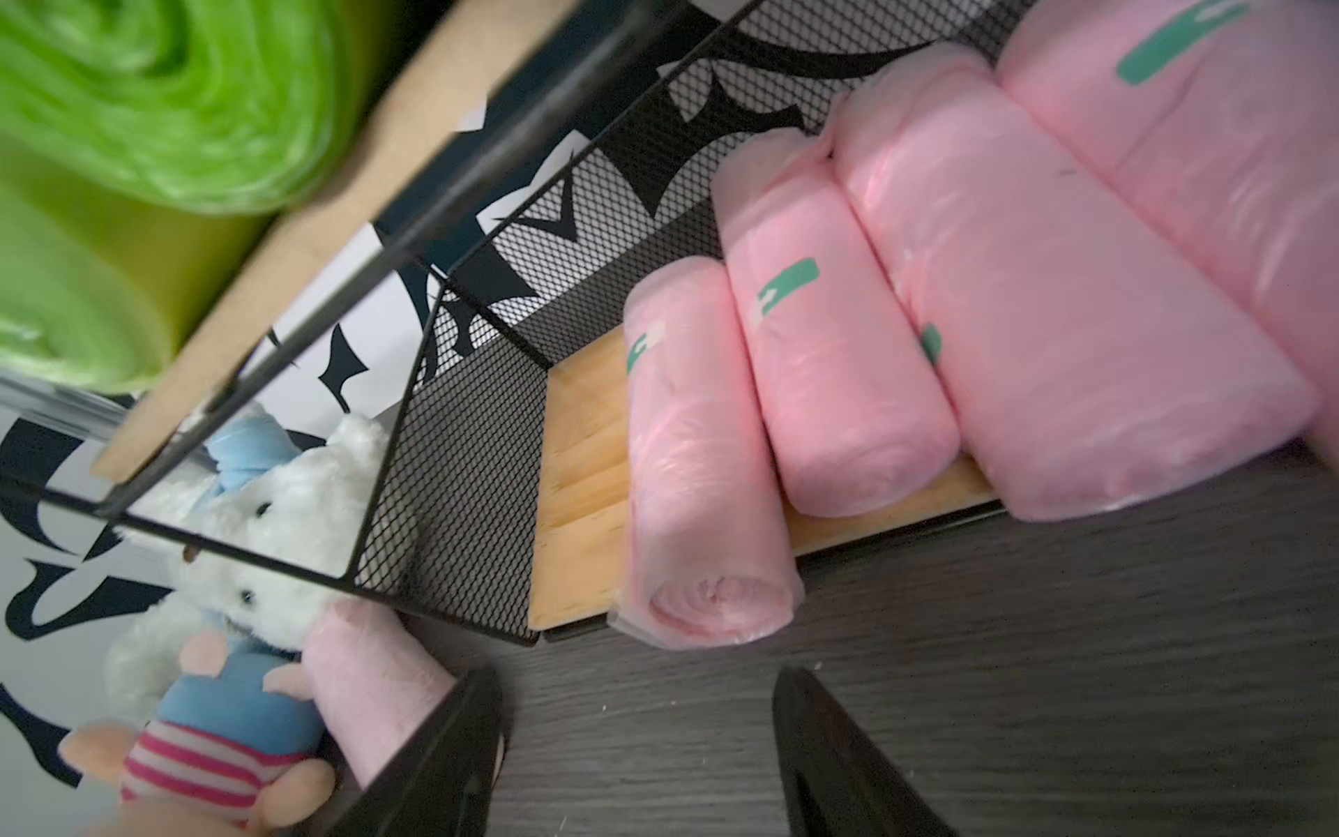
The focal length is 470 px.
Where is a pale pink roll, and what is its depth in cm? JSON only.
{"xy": [1118, 385], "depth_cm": 9.1}
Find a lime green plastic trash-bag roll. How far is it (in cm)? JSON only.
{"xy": [202, 102], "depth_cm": 5.0}
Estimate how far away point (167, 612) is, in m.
0.371
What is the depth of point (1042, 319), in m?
0.103
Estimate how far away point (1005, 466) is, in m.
0.106
